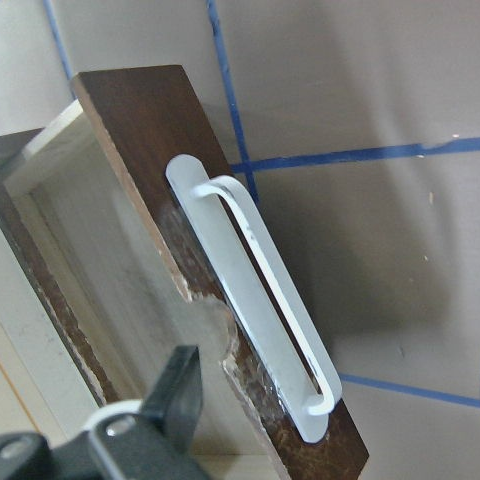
Prompt: What is the fingertip distance to the handle near (197, 192), in mm?
Response: 152

